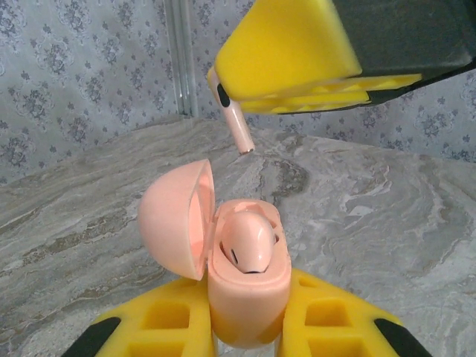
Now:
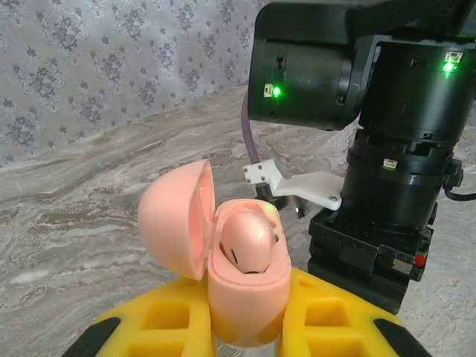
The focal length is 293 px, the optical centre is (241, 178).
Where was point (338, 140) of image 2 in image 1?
[249, 178]
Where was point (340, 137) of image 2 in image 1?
[250, 174]
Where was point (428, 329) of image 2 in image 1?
out of view
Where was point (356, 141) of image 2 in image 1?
moved
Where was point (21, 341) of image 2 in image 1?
out of view
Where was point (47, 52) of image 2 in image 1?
out of view
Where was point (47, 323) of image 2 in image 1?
out of view
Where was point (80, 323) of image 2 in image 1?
out of view
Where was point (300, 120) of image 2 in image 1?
moved
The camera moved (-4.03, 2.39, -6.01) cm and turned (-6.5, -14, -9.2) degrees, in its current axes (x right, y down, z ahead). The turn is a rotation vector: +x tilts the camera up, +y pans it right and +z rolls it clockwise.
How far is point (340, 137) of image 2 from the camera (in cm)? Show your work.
Same point in image 1: (250, 174)
Lens distortion: small
Corrected for the turn = (250, 174) rotated by (6.5, 14, 9.2) degrees = (327, 147)
Disparity in x = 327 - 340 = -13 px
Pixels from centre = 327 - 241 = 86 px
Depth = (focal length × move right - pixels from centre × move ahead) / disparity = (293 × (-4.03) - 86 × (-6.01)) / (-13) = (-1180.79 - (-516.86)) / (-13) = -663.93 / (-13) = 51.1 cm
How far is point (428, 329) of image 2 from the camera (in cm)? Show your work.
Same point in image 1: out of view, so can't triangulate
Depth by eye ≈ 23.8 cm
